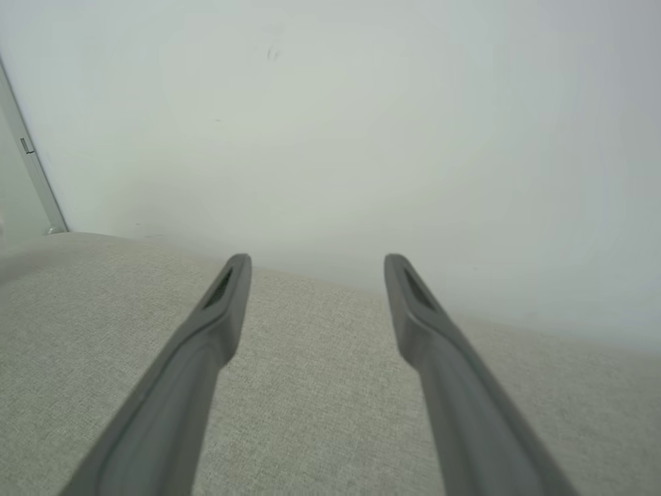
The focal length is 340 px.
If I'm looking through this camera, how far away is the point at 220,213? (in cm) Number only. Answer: 61.9
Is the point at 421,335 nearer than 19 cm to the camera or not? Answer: Yes
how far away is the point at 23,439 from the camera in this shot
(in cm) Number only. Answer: 21.3
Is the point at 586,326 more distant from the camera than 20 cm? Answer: Yes
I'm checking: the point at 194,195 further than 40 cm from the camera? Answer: Yes
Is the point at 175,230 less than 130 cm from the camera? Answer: Yes
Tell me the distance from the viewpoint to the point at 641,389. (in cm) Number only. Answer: 27.5
